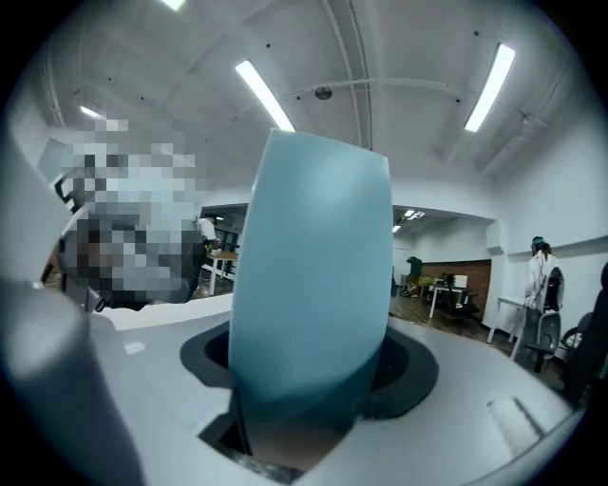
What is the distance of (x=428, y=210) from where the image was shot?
204.0 centimetres

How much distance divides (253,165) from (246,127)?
3.757 ft

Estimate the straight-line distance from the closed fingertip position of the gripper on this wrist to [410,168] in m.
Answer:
3.21

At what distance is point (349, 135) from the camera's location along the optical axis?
2.46 meters

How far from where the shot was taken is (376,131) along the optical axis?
2100 mm

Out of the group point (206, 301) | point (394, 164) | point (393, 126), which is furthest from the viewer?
point (394, 164)

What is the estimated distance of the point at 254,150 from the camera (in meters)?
3.44

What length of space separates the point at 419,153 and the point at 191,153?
6131mm

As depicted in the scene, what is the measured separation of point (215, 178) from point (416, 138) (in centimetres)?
592.0

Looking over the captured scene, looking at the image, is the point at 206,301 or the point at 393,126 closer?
the point at 206,301

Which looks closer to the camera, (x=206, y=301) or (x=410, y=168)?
(x=206, y=301)

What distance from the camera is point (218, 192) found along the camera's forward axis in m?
4.24

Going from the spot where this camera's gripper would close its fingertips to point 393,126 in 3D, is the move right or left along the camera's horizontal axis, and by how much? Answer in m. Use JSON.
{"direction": "right", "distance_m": 1.539}

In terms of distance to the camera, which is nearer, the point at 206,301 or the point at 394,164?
the point at 206,301

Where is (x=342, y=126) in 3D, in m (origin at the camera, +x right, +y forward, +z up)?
(0.701, 2.305, 2.222)

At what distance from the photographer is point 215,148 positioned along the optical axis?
11.056ft

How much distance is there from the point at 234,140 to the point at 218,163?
1493mm

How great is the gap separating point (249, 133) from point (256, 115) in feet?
2.03

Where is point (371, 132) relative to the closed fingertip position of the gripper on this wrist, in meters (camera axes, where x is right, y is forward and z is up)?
(1.200, 2.003, 2.036)

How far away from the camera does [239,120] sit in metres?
2.43

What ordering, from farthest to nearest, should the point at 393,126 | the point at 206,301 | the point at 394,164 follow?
1. the point at 394,164
2. the point at 393,126
3. the point at 206,301

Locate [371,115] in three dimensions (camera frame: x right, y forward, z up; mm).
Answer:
(1080, 1789, 2077)

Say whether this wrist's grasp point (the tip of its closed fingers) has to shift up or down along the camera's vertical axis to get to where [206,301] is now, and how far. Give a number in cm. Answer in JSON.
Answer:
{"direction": "down", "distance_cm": 21.0}

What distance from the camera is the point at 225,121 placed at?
2.47m

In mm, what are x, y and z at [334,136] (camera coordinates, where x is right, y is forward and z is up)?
(597, 2573, 2192)

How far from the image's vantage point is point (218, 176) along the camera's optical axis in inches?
172.52

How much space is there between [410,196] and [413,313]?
2.61 m
